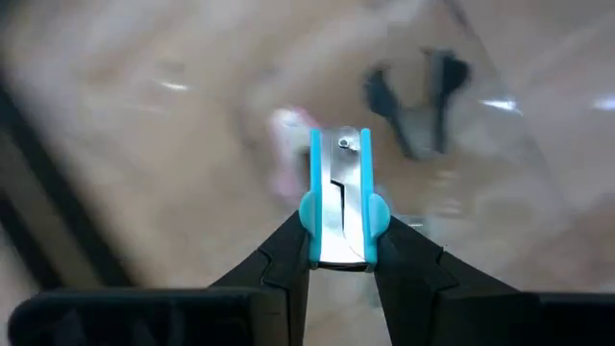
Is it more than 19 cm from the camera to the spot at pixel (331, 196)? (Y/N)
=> N
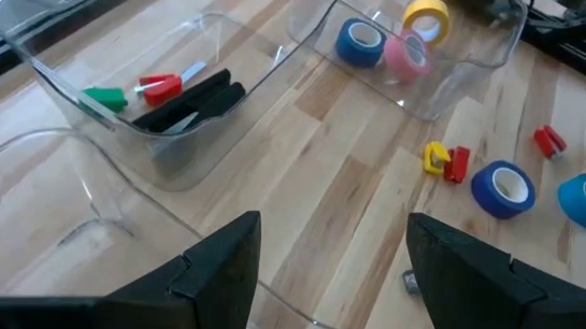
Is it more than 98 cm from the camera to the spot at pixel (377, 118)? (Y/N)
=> N
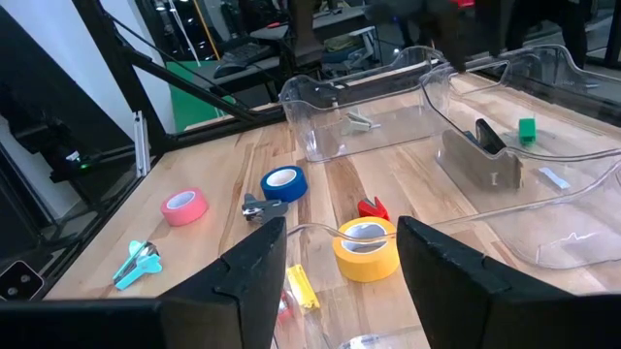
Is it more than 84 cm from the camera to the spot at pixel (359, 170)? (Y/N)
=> N
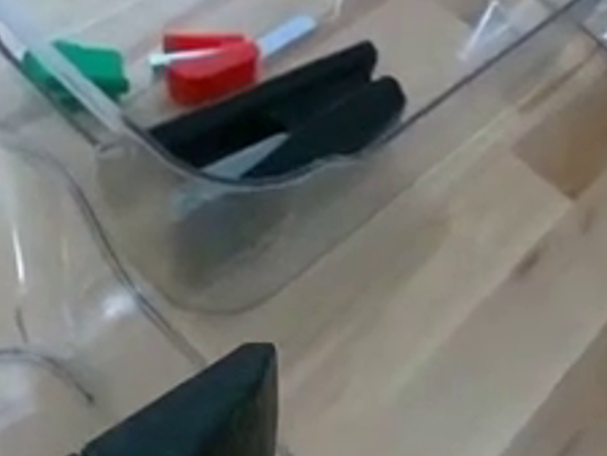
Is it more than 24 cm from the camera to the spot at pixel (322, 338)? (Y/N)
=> Y
